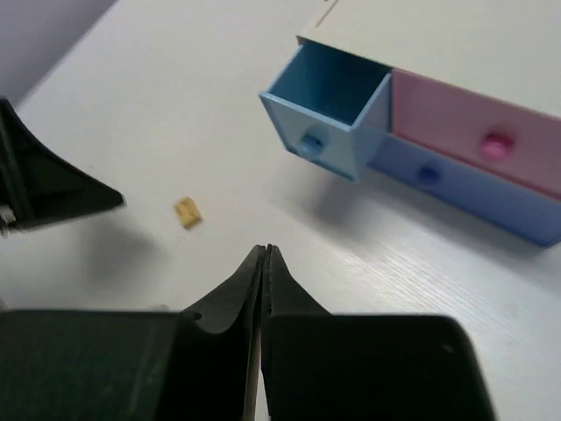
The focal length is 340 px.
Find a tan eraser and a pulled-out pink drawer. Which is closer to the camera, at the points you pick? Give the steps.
Tan eraser: pixel (188, 212), depth ≈ 40.0 cm
Pulled-out pink drawer: pixel (505, 139), depth ≈ 20.9 cm
Comparison: 20.9 < 40.0
Closer: pulled-out pink drawer
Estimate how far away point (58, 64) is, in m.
0.61
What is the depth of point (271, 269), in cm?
11.4
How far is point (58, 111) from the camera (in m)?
0.56
